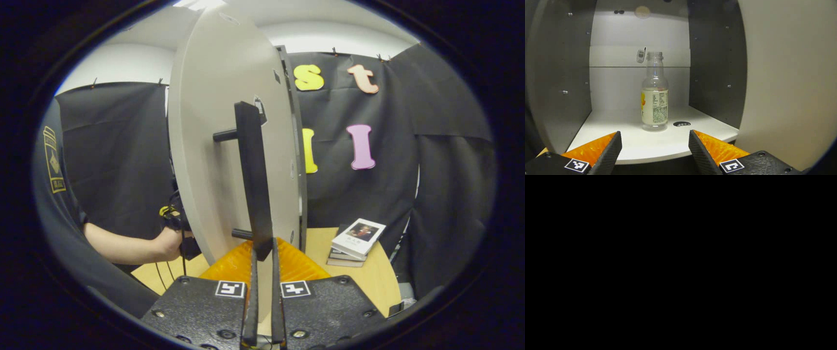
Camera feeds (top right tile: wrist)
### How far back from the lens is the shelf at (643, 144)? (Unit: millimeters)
222 mm

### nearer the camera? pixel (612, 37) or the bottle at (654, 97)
the bottle at (654, 97)

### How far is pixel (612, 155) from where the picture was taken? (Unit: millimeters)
103 mm

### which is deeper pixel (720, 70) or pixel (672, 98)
pixel (672, 98)

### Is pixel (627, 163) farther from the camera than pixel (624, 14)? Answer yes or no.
no

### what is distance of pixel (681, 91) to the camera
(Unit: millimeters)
489 mm

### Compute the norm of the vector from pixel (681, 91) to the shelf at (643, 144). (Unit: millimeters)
294 mm

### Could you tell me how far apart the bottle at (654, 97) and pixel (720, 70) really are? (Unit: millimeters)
177 mm

